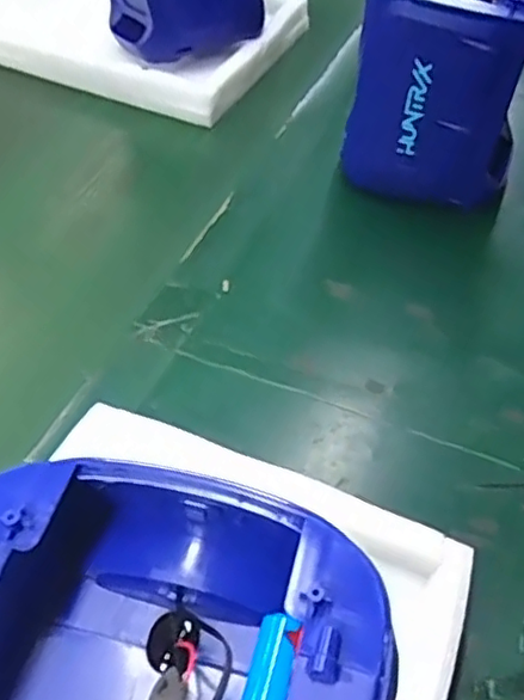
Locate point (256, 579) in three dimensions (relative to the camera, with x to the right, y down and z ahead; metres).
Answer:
(-0.002, 0.092, 0.287)

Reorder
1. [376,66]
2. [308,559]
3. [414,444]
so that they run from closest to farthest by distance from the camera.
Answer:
1. [308,559]
2. [414,444]
3. [376,66]

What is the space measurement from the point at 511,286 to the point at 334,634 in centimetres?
52.7

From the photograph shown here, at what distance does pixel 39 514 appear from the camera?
268 millimetres

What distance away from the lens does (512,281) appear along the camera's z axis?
690mm

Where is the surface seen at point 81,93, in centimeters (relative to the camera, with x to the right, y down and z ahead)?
(-22.7, -32.5, 90.9)

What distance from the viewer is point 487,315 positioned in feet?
2.15

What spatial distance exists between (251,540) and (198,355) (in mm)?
343

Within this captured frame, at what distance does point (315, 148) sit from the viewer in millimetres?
902

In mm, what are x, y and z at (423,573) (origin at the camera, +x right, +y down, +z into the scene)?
(109, 150, 473)

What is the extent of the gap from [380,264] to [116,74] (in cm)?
42.6

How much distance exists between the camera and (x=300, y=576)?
0.25 m

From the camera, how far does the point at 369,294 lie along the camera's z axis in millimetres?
674

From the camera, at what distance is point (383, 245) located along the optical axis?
0.71m

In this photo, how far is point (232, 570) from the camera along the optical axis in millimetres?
289

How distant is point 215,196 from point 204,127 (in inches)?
3.55

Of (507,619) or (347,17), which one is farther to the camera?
(347,17)

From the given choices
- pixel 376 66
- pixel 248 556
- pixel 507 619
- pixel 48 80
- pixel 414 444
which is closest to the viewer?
pixel 248 556

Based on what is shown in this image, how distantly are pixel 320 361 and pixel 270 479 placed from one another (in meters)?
0.15

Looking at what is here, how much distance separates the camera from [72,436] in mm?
530

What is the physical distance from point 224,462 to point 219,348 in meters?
0.15

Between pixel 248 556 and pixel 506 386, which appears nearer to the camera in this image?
pixel 248 556

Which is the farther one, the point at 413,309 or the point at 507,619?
the point at 413,309
